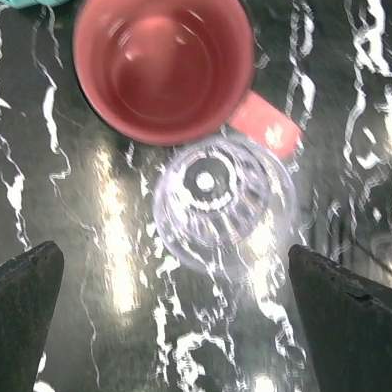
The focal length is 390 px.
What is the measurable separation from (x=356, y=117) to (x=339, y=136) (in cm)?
2.0

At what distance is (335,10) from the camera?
0.29m

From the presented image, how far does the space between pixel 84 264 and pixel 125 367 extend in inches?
4.19

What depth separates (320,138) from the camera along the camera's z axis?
31.6cm

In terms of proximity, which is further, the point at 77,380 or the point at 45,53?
the point at 77,380

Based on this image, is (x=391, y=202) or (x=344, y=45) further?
(x=391, y=202)

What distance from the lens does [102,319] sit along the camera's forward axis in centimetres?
33.6

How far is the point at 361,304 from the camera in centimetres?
9.3

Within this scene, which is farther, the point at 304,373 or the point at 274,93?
the point at 304,373

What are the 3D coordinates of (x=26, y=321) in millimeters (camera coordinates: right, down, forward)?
(-49, 36, 110)

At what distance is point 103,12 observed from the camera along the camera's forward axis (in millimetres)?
179

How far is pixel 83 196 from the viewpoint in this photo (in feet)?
1.01

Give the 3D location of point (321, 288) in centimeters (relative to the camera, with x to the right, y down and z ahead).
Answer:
(3.8, 2.8, 11.8)

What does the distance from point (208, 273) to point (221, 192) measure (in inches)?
2.84

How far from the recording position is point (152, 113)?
0.959 ft

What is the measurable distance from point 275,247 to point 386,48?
0.587 feet

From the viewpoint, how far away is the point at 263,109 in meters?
0.20
